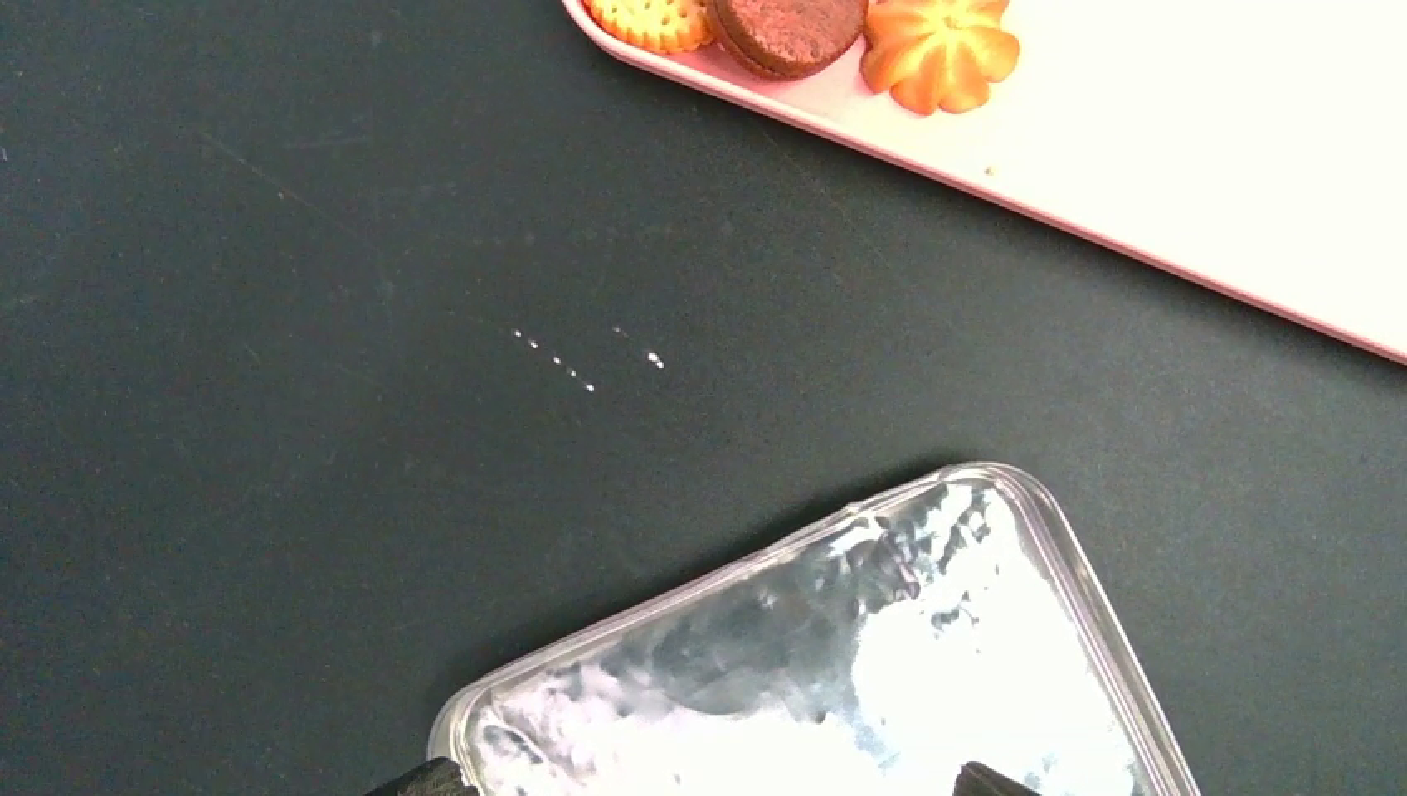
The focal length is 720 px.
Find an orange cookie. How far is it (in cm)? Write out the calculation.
Location: (939, 53)
Edges: (863, 58), (1017, 58)
Apparent size = 1017 - 863 = 154 px
Actual size ≈ 4.2 cm
Depth = focal length * actual size / apparent size = 720 * 4.2 / 154 = 19.6 cm
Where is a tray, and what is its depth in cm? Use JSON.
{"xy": [1188, 128], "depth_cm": 20.1}
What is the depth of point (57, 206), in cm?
21.9
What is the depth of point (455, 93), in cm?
21.4
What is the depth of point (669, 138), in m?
0.210
